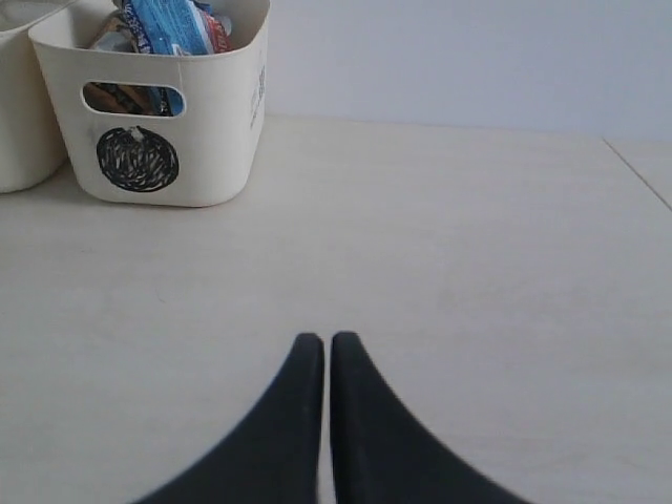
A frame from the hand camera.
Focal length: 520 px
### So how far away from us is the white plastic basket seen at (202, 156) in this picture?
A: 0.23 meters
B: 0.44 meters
B

